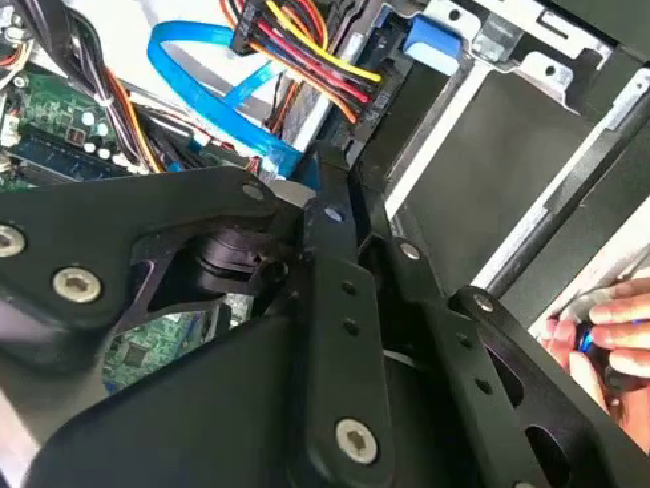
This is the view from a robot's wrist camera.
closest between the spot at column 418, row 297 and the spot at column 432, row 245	The spot at column 418, row 297.
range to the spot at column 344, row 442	64 mm.
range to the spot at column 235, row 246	107 mm.
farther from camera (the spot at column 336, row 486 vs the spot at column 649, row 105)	The spot at column 649, row 105.
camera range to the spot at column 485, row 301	122 mm.
